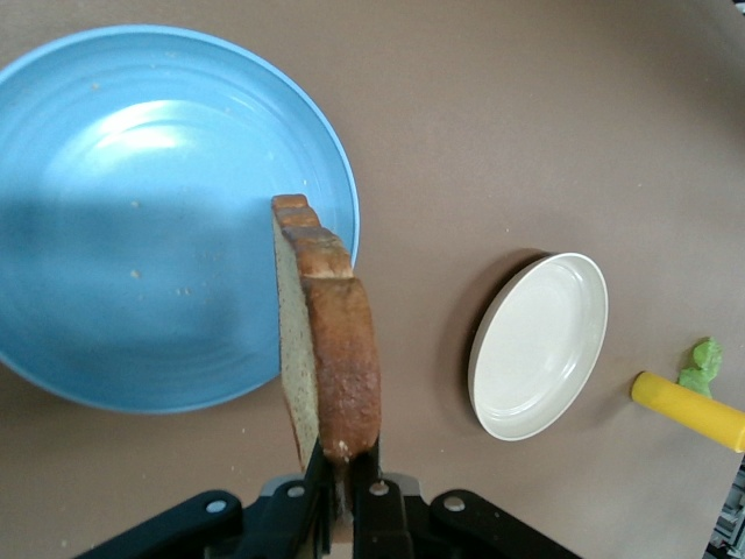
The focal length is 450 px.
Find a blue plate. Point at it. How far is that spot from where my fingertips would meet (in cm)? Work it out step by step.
Where the fingertips would meet: at (348, 455), depth: about 16.4 cm
Blue plate: at (141, 223), depth: about 23.5 cm
Ahead = object depth - fingertip depth = 23.5 - 16.4 = 7.1 cm
Right of the fingertips: about -11.3 cm
Down from the fingertips: about -9.4 cm
Distance = sqrt(ahead^2 + right^2 + down^2) = sqrt(7.1^2 + (-11.3)^2 + (-9.4)^2) = 16.3 cm
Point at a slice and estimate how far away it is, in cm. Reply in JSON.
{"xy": [328, 338], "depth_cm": 12.4}
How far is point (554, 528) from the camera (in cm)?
63.8
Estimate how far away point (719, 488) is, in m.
1.10
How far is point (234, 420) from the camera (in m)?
0.31
